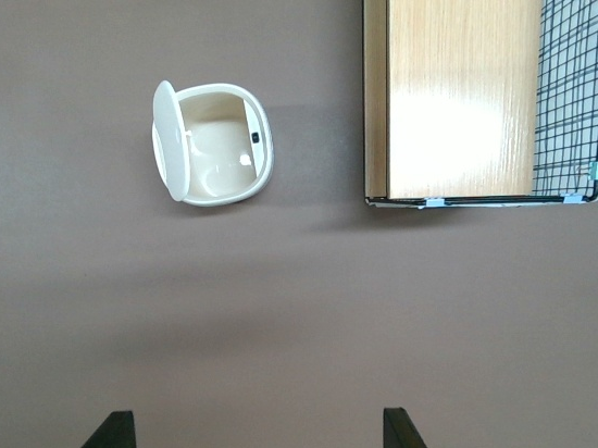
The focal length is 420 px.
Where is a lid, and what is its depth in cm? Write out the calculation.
Pixel: (170, 141)
Endpoints: (160, 83), (179, 200)
Span in pixels = sqrt((179 - 160)^2 + (200 - 83)^2) = 119 px
Real span ≈ 12.0 cm
Depth = focal length * real span / span in pixels = 420 * 12.0 / 119 = 42.4 cm
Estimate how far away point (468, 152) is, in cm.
43.8
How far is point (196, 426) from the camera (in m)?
0.663
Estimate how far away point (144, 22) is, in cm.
57.1
